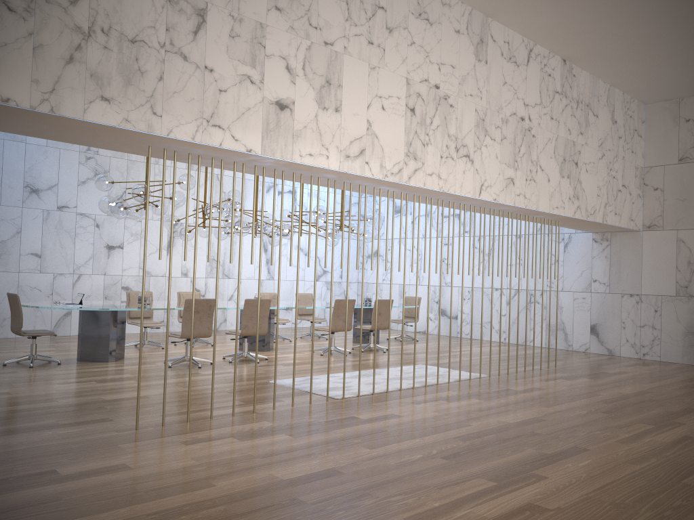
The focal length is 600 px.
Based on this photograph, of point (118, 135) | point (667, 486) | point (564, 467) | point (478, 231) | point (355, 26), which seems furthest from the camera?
point (478, 231)

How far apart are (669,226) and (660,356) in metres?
2.48

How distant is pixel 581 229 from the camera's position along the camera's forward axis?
12012 millimetres

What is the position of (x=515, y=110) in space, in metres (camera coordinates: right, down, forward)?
(2.43, -2.15, 8.66)

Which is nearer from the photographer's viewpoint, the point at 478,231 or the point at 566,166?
the point at 566,166

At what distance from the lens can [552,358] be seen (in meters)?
11.3

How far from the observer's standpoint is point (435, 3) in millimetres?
7426

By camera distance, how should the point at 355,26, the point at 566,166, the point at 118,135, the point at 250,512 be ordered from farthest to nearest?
the point at 566,166
the point at 355,26
the point at 118,135
the point at 250,512

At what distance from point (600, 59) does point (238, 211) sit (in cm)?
640

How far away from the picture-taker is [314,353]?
10691 millimetres

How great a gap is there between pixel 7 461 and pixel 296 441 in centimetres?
210

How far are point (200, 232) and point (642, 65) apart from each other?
7.95 metres

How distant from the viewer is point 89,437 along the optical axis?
4880mm

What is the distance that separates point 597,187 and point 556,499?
7778mm

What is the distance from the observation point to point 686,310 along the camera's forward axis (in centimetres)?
1113

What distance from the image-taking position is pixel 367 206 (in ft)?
57.3

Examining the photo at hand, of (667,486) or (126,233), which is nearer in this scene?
(667,486)

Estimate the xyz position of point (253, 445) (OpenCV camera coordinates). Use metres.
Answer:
(-0.74, 1.48, 4.79)

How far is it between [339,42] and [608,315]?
8651mm

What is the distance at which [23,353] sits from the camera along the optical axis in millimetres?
9411

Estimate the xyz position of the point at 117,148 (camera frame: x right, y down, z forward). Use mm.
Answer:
(-2147, -1043, 5624)

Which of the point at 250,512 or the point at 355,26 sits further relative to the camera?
the point at 355,26

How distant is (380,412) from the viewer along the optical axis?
20.3 ft
